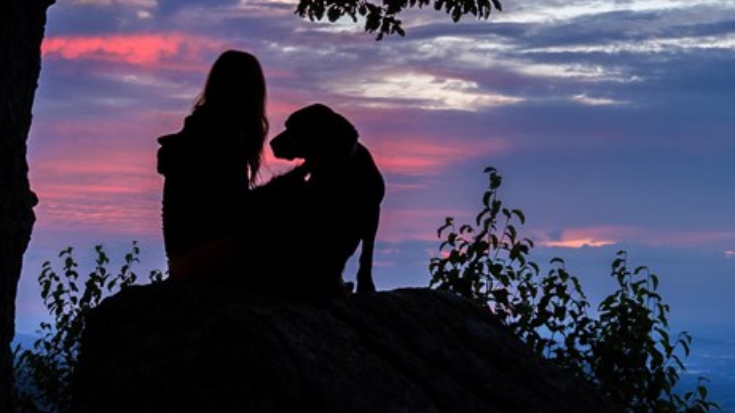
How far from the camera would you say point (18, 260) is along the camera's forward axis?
29.1 ft

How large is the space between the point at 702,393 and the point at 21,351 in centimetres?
1129

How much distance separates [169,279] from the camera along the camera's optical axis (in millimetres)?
8187

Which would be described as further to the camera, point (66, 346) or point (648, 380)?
point (66, 346)

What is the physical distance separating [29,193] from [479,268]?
542cm

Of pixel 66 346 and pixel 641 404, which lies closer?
pixel 641 404

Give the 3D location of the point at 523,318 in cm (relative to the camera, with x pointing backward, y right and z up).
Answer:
(-1256, 173, -124)

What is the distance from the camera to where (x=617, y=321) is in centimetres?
1260

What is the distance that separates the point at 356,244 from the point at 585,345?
208 inches

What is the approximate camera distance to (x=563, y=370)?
9736mm

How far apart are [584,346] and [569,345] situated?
25 centimetres

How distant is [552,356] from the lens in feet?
43.3

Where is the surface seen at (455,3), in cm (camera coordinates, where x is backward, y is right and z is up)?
(-1202, 93, 214)

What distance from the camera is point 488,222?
494 inches

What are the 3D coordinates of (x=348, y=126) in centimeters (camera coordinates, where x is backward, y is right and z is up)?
(-808, -13, 56)

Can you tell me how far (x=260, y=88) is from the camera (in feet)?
27.7

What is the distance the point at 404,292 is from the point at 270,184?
1.92m

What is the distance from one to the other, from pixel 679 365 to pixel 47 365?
31.4ft

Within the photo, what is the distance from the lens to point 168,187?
8.38 metres

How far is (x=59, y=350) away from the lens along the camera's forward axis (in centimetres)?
1701
